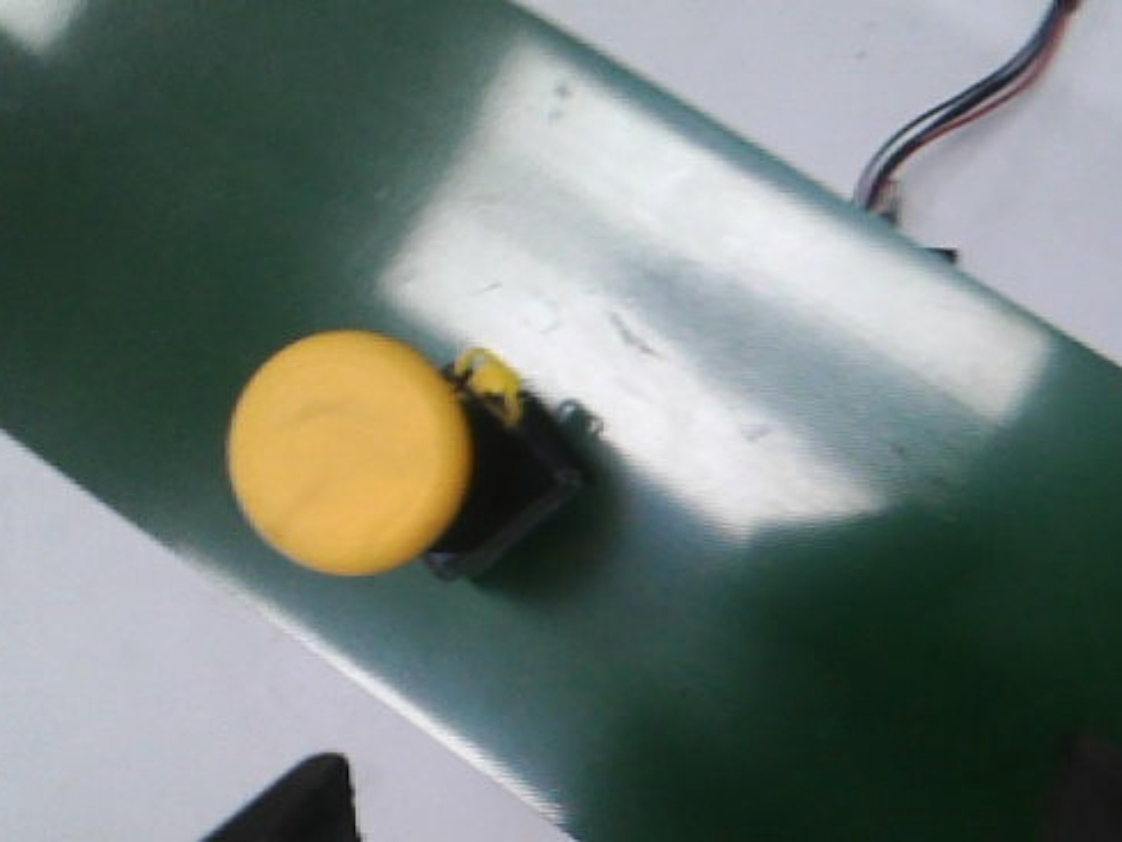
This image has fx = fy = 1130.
Question: I'm curious how wide the yellow button is.
a. 21mm
b. 38mm
Answer: b. 38mm

Question: the depth at the yellow button?
a. 173mm
b. 324mm
c. 606mm
d. 1133mm
Answer: a. 173mm

